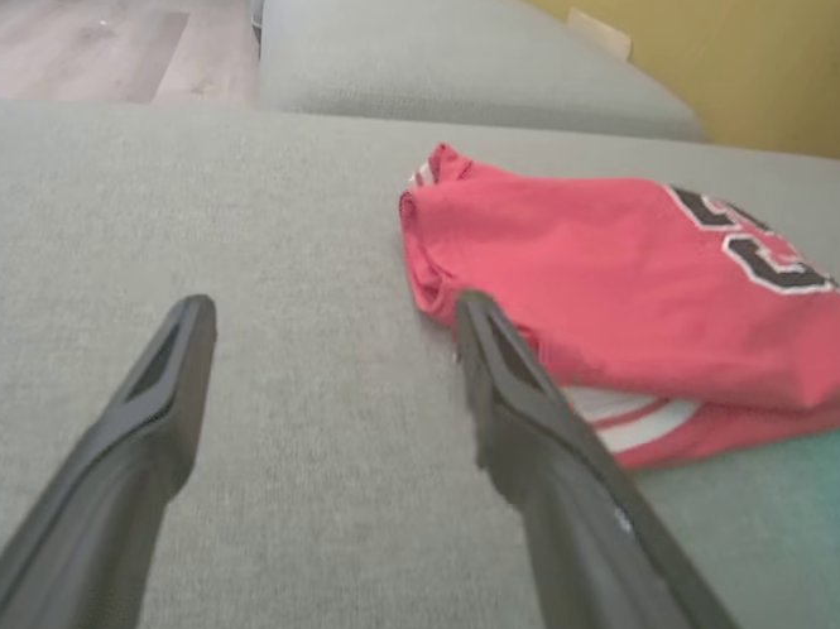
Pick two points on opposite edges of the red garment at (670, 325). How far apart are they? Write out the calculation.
Physical size: about 21.6 cm
Edges: (437, 147), (810, 433)
Apparent size = sqrt((810 - 437)^2 + (433 - 147)^2) = 470 px
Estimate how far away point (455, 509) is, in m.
0.21
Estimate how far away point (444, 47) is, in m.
0.81
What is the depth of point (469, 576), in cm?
19.8
